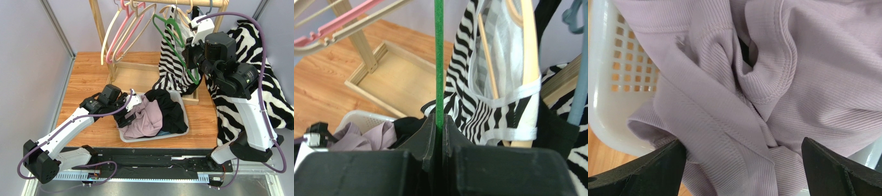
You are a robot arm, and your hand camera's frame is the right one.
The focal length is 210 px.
Input: Please report the left/right offset of the perforated white plastic basket at pixel (610, 62) from the gripper. Answer in centimetres. Number only. Positive means right.
Output: -12.1
Input: Robot, how far forward along the gripper's pointing direction is the perforated white plastic basket at pixel (610, 62) from your fingertips (centimetres)? Number only.
Output: 7.4
